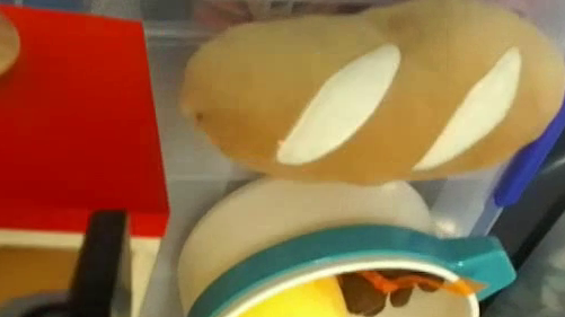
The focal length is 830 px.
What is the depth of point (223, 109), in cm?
26.8
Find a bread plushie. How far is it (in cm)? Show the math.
Location: (395, 93)
Endpoints: (361, 12), (388, 181)
Apparent size = sqrt((388 - 361)**2 + (181 - 12)**2) = 171 px
Real size ~ 5.6 cm
Distance from the camera = focal length * real size / apparent size = 830 * 5.6 / 171 = 27.2 cm
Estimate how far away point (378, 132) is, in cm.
26.2
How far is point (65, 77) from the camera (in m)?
0.245
